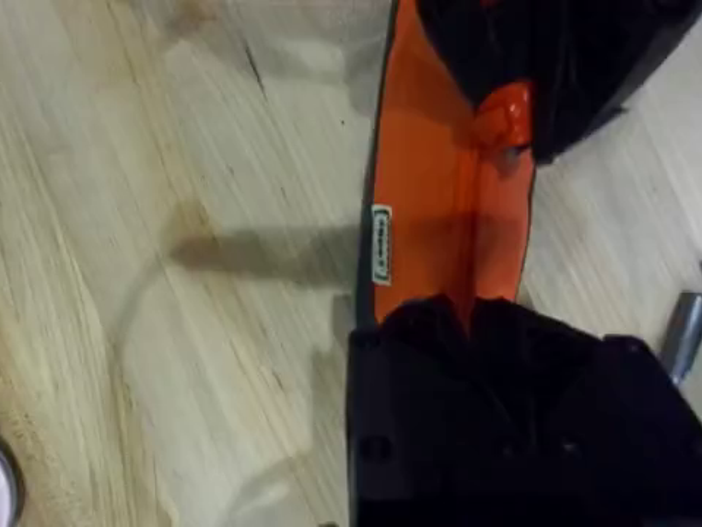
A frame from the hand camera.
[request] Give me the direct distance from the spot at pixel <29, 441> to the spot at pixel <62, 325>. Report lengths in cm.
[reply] 7.0
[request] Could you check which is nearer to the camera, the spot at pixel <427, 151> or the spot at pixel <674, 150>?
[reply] spot at pixel <427, 151>
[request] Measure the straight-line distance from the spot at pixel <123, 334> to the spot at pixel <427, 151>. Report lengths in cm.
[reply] 19.9
